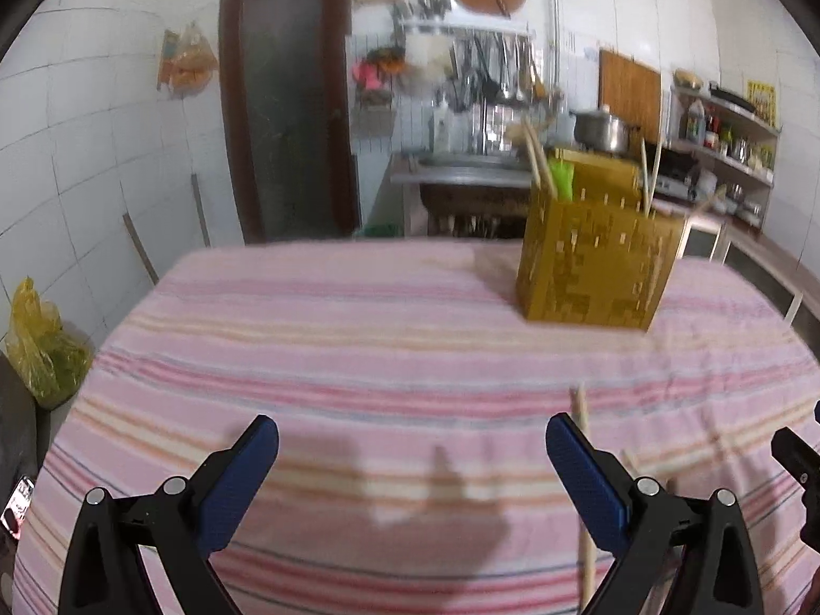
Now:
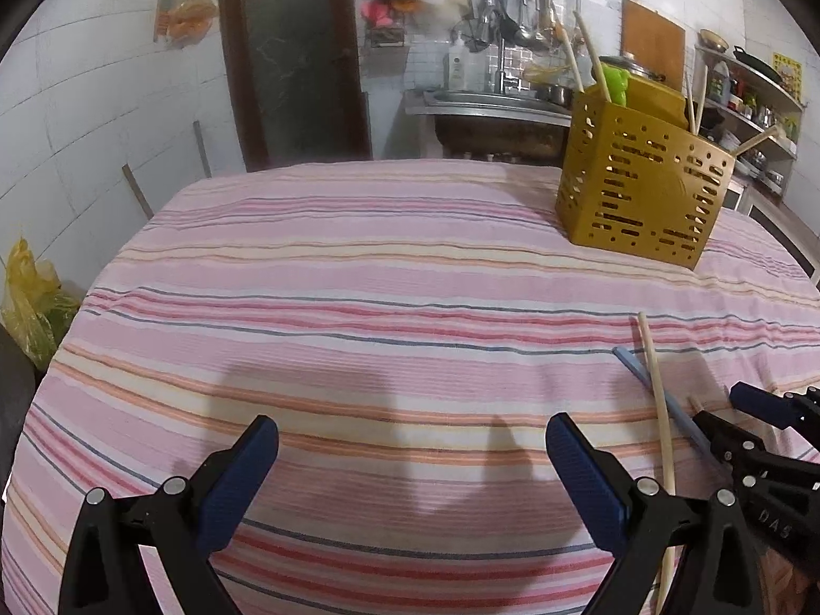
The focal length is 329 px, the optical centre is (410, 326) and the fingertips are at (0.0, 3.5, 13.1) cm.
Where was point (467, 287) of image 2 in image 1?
[427, 369]
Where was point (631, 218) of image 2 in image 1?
[580, 294]
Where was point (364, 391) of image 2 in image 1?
[341, 455]
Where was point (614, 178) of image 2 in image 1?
[562, 261]
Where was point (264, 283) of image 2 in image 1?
[260, 363]
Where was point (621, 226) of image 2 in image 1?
[571, 301]
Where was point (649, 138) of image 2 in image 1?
[594, 222]
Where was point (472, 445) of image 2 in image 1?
[425, 497]
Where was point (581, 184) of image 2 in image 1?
[534, 267]
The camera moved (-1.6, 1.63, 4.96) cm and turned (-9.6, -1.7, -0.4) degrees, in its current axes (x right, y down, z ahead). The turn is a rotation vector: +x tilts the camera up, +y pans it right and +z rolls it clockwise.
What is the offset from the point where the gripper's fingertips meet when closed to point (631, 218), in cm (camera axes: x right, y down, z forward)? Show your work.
Match in image 1: (580, 294)
Lens distortion: too large to triangulate
Depth ≈ 22.3 cm
Right of the camera ≈ 18.9 cm
Down from the camera ≈ -9.2 cm
From the fingertips = (right, down, depth) − fingertips = (18.9, -9.2, 22.3) − (0.0, 3.5, 13.1) = (18.9, -12.7, 9.2) cm
Between the fingers? no
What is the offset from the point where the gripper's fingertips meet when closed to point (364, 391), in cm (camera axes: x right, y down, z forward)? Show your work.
Match in image 1: (341, 455)
Lens distortion: too large to triangulate
Depth ≈ 15.8 cm
Right of the camera = (x − centre x) × depth / focal length = (364 − 410) × 15.8 / 329 = -2.2 cm
Down from the camera = (y − centre y) × depth / focal length = (391 − 326) × 15.8 / 329 = 3.1 cm
From the fingertips = (right, down, depth) − fingertips = (-2.2, 3.1, 15.8) − (0.0, 3.5, 13.1) = (-2.2, -0.4, 2.7) cm
Between the fingers? no
